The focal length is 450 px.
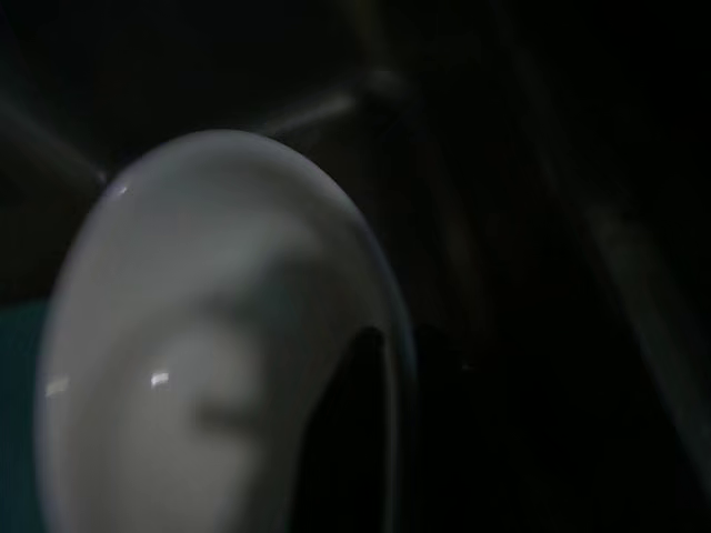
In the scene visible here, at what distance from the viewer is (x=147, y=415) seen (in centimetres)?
15.3

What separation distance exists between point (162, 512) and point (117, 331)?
0.06m

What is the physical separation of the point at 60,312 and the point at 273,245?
0.08m

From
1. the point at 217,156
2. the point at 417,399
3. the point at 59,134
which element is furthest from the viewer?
the point at 59,134

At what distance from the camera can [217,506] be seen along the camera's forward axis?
140 millimetres

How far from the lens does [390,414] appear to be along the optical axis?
76 millimetres

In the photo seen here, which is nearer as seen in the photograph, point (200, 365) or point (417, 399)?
point (417, 399)

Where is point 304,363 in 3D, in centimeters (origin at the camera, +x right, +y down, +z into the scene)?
(-1.6, 2.9, 13.1)

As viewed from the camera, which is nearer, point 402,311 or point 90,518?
point 402,311

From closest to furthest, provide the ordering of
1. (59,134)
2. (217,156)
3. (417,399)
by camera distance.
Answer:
(417,399) < (217,156) < (59,134)

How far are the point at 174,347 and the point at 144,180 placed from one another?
0.06 metres

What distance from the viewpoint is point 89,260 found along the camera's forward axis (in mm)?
150

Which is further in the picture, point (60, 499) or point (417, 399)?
point (60, 499)

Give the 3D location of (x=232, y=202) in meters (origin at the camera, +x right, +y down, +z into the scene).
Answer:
(-0.038, -0.018, 0.135)

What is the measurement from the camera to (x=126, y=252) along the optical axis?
150mm

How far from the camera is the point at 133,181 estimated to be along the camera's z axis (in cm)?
13.9

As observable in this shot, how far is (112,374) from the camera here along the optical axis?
6.11 inches

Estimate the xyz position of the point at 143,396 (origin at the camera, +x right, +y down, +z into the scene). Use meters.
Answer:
(-0.074, 0.046, 0.155)

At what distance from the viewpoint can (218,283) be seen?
152 mm

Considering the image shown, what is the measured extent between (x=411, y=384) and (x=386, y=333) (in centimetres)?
1.6

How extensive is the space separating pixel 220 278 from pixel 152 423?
5.5 centimetres

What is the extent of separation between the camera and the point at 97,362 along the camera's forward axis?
0.15 metres

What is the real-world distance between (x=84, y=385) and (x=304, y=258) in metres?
0.09
